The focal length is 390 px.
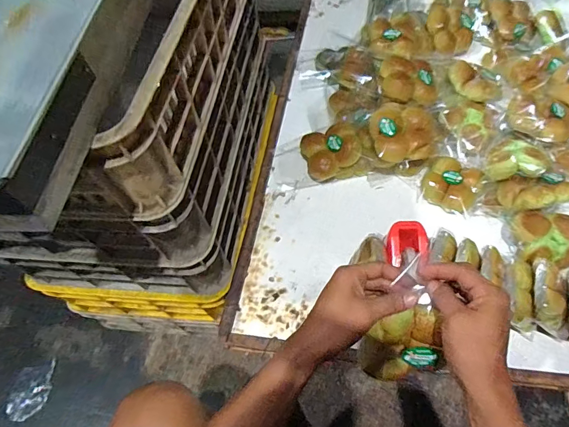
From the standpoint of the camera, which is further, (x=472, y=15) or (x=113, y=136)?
(x=472, y=15)

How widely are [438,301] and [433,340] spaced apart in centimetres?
5.7

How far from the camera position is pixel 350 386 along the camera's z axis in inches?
32.73

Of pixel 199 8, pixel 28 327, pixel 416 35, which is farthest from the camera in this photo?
pixel 28 327

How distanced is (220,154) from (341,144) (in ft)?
0.804

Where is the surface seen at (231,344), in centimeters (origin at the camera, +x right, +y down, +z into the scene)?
(-8.9, 22.4, 66.3)

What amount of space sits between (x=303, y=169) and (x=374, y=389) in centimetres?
50.4

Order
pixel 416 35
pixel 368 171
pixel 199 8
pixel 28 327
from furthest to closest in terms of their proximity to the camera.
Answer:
pixel 28 327 → pixel 416 35 → pixel 368 171 → pixel 199 8

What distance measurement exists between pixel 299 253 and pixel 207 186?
0.224 m

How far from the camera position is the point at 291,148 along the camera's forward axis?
87.2 cm

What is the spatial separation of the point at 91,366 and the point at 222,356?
1.025 feet

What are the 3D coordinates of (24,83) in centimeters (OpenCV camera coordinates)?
(-28.8, -14.4, 48.1)

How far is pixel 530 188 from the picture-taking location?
2.132ft

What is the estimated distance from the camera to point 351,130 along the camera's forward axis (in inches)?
31.46

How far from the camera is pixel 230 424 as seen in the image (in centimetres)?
36.1

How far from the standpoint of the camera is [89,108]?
15.89 inches

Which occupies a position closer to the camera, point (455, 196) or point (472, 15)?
point (455, 196)

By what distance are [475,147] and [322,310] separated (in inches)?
22.12

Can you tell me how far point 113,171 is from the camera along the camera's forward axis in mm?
444

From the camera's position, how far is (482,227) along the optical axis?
0.714 meters

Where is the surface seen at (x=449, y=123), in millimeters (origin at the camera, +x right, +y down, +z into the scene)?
(340, -184, 791)

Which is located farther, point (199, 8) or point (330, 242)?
point (330, 242)

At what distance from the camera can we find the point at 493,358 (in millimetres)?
331
